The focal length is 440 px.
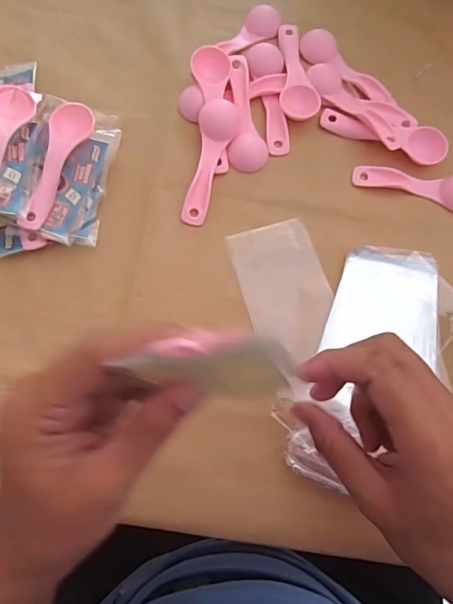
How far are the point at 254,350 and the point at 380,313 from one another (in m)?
0.108

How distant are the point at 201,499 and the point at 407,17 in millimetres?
495

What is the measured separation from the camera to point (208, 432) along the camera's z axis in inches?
12.76

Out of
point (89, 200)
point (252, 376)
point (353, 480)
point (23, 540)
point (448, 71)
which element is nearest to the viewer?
point (23, 540)

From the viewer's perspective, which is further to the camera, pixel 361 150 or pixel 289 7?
pixel 289 7

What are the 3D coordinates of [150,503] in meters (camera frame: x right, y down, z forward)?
(-0.053, 0.141, 0.309)

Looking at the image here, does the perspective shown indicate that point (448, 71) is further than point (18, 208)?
Yes

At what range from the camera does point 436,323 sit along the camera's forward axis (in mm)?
362

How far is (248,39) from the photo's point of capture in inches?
16.71

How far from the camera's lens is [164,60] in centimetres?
42.4

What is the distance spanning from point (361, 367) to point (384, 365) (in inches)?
0.44

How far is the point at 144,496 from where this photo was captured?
309mm

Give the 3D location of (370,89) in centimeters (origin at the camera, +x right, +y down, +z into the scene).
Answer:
(13.4, -19.6, 40.9)

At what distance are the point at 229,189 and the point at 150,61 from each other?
0.519 feet

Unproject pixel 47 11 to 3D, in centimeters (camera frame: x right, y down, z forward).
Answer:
(-17.9, -29.0, 44.1)

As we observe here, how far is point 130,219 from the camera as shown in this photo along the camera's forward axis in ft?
1.230

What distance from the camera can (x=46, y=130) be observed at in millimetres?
368

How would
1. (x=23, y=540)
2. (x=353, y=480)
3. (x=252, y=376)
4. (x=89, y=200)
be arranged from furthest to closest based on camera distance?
(x=89, y=200) → (x=252, y=376) → (x=353, y=480) → (x=23, y=540)

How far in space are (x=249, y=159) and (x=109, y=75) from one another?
161 millimetres

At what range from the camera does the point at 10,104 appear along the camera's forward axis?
0.362 meters

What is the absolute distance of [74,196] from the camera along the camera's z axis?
14.36 inches

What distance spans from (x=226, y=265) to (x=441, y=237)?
18.9 cm

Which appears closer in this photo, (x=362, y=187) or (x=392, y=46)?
(x=362, y=187)
